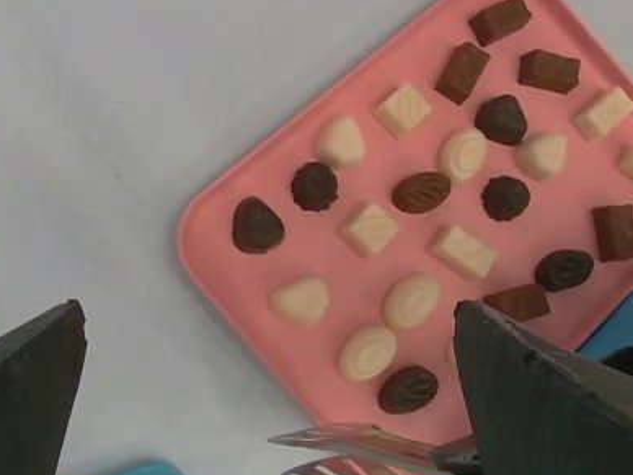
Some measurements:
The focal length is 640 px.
range to the pink tray seen at [318, 248]: 38.5 cm
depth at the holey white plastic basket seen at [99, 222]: Can't see any holey white plastic basket
chocolate position in the image: [421, 193]
